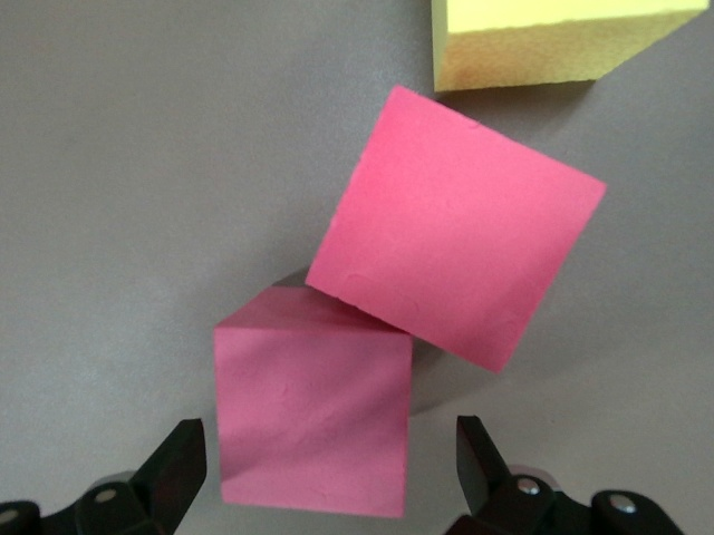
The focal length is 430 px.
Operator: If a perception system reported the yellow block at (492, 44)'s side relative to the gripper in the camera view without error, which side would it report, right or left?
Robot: Right.
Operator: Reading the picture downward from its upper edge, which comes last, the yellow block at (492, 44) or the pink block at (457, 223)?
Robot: The pink block.
